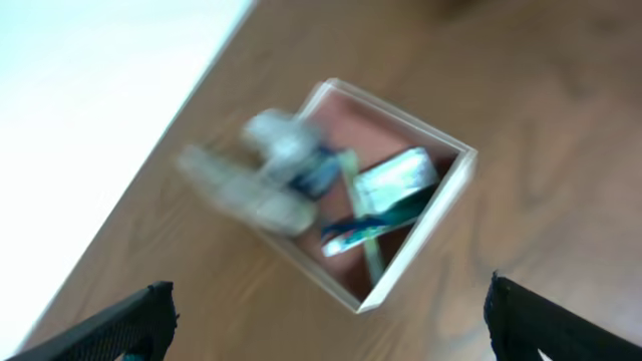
State the distance between the gripper fingertips and the Pantene bottle at (266, 206). Give it in inches.
Answer: 9.4 inches
